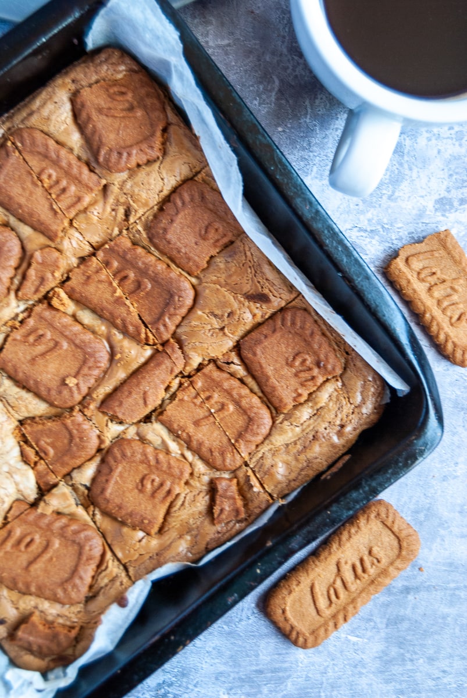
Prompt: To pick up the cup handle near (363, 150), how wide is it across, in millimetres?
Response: Around 16 millimeters.

